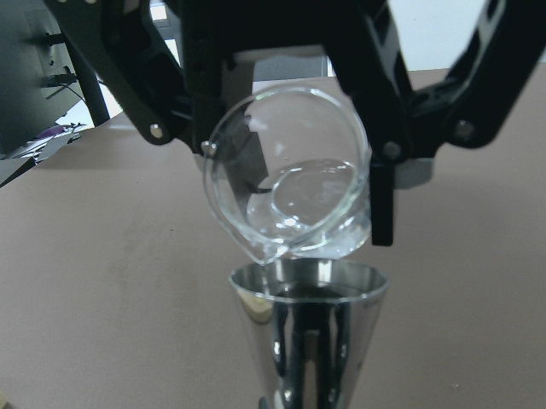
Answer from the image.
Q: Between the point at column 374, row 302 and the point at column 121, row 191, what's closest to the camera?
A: the point at column 374, row 302
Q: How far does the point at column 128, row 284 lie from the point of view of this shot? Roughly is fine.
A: approximately 39 cm
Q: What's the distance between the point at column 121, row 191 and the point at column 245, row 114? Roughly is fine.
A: approximately 50 cm
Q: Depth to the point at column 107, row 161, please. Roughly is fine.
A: approximately 70 cm
